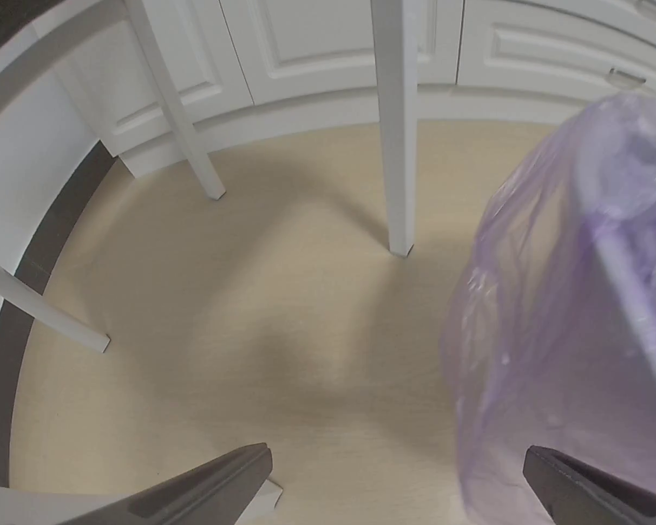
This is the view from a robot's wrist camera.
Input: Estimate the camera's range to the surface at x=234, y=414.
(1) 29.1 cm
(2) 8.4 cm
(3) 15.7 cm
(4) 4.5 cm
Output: (1) 29.1 cm
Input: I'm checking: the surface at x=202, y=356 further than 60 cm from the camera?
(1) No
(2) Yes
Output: (1) No
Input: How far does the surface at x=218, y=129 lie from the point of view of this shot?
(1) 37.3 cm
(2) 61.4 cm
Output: (2) 61.4 cm
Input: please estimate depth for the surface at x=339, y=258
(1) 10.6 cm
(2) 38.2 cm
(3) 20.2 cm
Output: (2) 38.2 cm
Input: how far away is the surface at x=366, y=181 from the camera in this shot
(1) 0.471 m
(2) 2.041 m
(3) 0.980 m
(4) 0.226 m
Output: (1) 0.471 m
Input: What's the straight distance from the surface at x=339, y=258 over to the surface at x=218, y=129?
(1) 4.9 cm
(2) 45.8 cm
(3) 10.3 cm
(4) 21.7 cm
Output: (2) 45.8 cm
